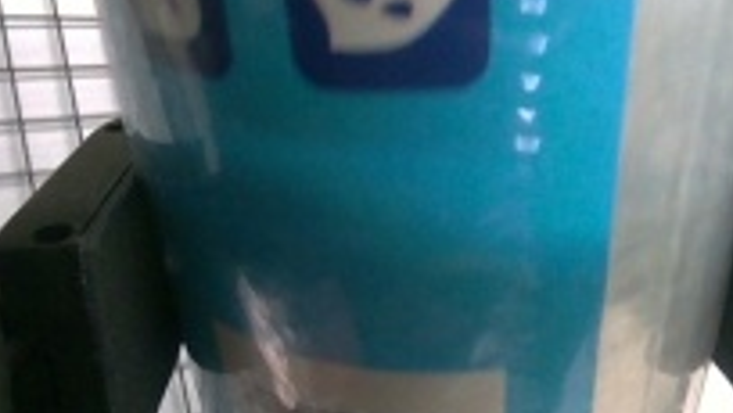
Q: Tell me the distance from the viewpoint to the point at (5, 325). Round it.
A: Estimated at 0.08 m.
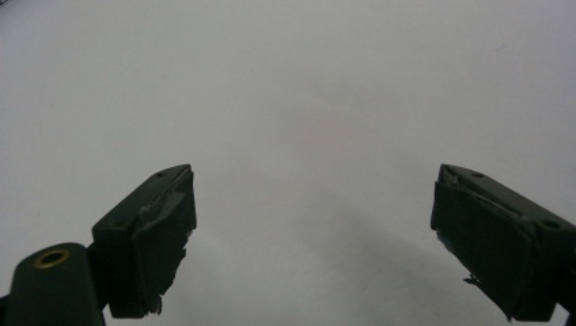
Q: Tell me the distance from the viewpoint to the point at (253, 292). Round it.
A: Estimated at 0.13 m.
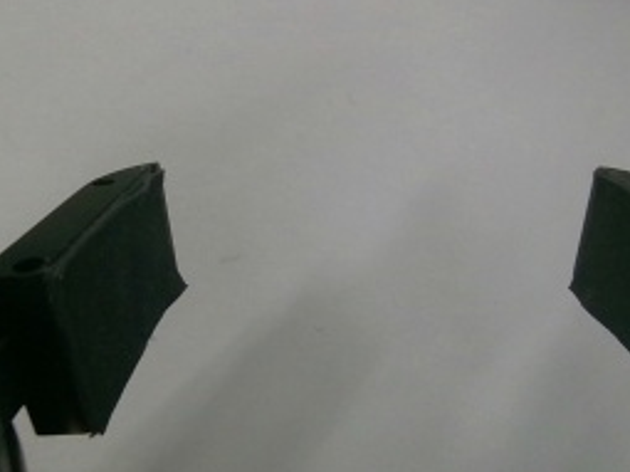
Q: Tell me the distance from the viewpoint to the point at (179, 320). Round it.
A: Estimated at 0.14 m.
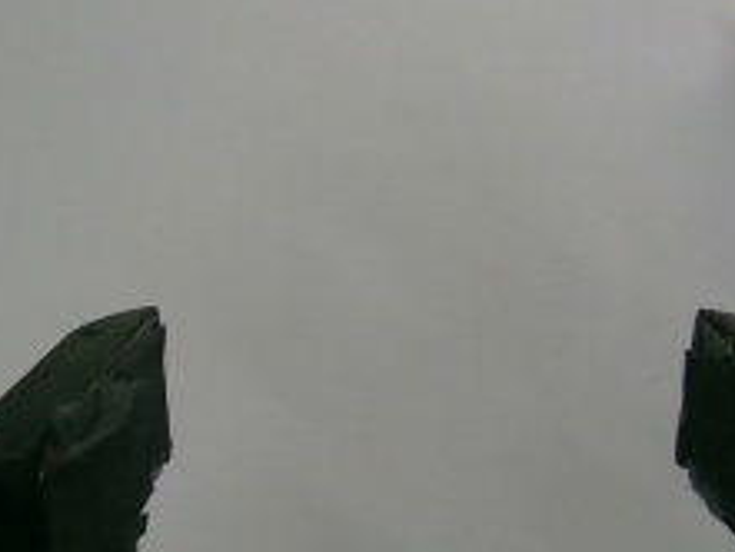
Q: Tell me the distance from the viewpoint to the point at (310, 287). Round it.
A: Estimated at 0.23 m.
